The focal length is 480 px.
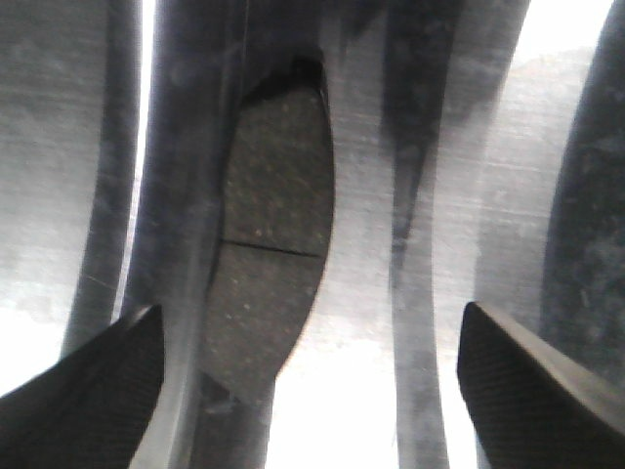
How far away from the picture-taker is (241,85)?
15.1cm

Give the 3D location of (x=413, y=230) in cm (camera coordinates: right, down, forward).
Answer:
(3.5, 0.4, 16.4)

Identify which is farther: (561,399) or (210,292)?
(210,292)

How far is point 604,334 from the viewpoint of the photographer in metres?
0.18

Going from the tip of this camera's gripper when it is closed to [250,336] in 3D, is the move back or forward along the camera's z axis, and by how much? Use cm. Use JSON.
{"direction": "forward", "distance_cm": 4.0}

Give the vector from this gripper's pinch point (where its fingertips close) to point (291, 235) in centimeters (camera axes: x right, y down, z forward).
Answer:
(-0.6, -2.4, 3.3)

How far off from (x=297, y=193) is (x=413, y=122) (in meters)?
0.04

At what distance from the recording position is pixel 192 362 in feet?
0.56

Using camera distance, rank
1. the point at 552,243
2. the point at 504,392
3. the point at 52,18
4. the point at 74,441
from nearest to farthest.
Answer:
the point at 74,441 → the point at 504,392 → the point at 52,18 → the point at 552,243

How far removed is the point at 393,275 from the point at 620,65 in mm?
99

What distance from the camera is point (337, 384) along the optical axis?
0.579 feet

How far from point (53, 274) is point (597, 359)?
0.641 ft

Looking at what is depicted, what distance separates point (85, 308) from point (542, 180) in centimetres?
16.1

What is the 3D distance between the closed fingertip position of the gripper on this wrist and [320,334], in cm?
5.3

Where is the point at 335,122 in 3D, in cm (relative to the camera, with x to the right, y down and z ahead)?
(0.8, -3.1, 15.6)

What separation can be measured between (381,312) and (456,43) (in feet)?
0.30

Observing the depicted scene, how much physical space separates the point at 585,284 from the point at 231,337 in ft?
0.41

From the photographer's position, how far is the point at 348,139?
157mm

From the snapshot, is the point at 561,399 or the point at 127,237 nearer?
the point at 561,399

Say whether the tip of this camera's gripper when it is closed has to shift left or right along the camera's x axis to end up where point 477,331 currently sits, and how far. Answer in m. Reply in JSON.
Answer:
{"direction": "right", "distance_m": 0.038}

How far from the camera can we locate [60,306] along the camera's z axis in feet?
0.55

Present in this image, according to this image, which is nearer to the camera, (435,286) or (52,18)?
(52,18)

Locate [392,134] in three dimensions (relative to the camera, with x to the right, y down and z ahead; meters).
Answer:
(0.026, -0.027, 0.157)

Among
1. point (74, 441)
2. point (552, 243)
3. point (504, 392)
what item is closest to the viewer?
point (74, 441)

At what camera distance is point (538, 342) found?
0.10 metres

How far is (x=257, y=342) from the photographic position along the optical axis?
0.16 metres

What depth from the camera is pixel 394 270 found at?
0.17m
